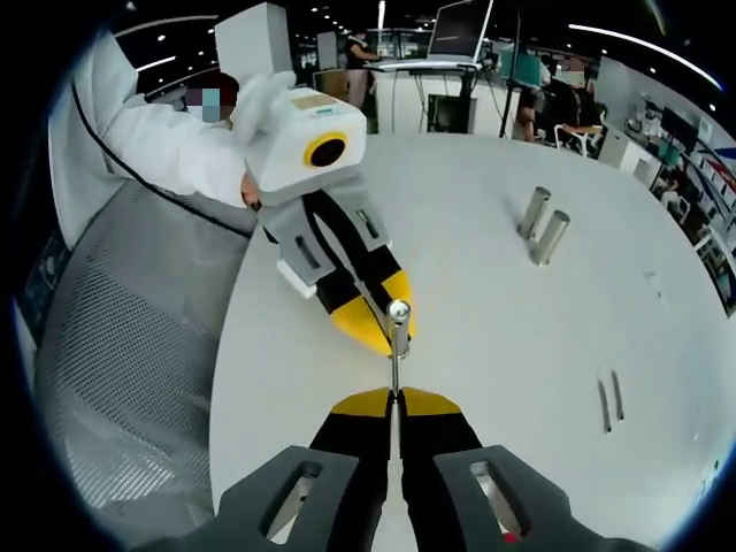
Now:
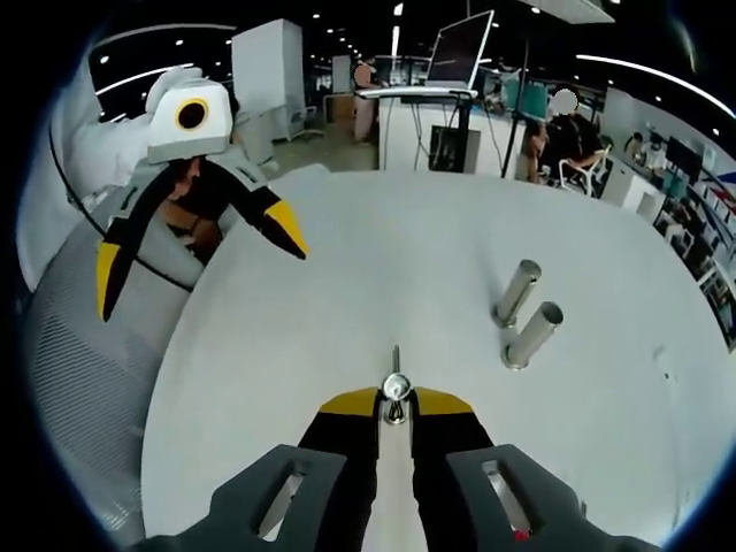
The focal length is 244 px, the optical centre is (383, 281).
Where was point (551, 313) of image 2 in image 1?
[561, 217]
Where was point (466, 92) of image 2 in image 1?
[472, 65]
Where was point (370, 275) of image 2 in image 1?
[421, 206]
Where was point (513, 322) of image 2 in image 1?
[533, 235]
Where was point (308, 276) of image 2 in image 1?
hidden
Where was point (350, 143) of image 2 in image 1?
hidden
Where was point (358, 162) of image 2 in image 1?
hidden
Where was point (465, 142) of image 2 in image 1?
[467, 108]
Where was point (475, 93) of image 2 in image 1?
[479, 66]
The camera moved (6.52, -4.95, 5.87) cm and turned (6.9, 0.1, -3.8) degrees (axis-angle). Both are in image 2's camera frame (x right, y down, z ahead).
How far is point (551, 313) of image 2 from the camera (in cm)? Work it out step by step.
In image 1: (561, 217)
Lens distortion: too large to triangulate
Estimated depth ≈ 13.2 cm
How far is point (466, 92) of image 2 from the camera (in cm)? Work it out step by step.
In image 1: (472, 65)
Lens distortion: too large to triangulate
Estimated depth ≈ 39.3 cm
